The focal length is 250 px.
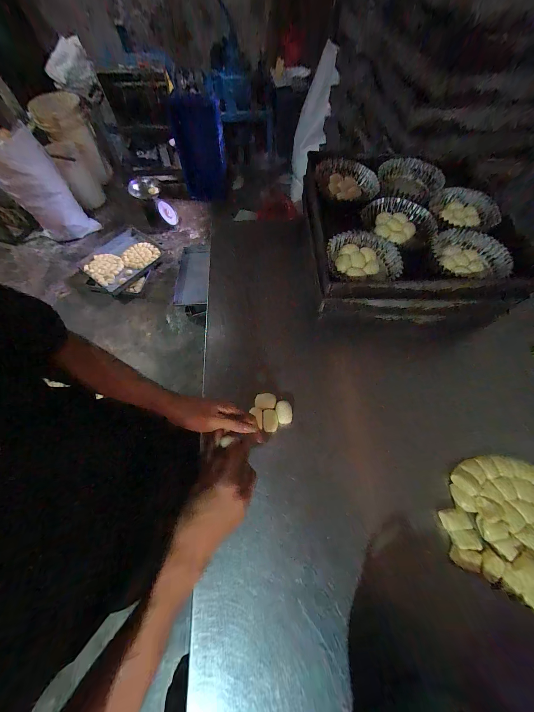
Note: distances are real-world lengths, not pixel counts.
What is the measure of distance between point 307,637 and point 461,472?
37.7 cm

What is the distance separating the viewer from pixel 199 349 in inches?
62.06

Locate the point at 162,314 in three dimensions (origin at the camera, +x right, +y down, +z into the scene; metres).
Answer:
(-0.682, -0.267, 1.612)

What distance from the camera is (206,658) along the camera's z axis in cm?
37.2

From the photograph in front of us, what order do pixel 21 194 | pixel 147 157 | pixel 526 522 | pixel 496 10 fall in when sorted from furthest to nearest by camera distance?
pixel 147 157 → pixel 21 194 → pixel 496 10 → pixel 526 522

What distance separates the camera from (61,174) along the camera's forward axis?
5.609 feet

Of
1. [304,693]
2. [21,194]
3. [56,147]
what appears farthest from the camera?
[56,147]

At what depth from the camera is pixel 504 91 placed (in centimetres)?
55.0

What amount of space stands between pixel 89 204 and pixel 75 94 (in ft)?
2.042

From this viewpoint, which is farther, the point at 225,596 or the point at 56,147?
the point at 56,147

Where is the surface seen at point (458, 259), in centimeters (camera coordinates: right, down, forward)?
(40.5, -20.4, 52.6)

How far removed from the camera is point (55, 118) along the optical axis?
160.5 centimetres

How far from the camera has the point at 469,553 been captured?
0.407 metres

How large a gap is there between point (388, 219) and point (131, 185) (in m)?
1.834

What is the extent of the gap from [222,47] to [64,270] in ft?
5.514

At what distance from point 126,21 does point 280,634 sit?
2446 mm

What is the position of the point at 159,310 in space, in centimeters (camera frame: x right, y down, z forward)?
(-70.1, -29.9, 162.1)

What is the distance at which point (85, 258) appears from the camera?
186.4cm

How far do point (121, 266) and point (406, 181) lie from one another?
1.733m

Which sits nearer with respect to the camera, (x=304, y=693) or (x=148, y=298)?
(x=304, y=693)

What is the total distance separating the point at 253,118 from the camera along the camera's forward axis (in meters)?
1.731

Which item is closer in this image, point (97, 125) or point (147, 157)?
point (97, 125)

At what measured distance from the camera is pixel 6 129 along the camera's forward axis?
148.2 cm
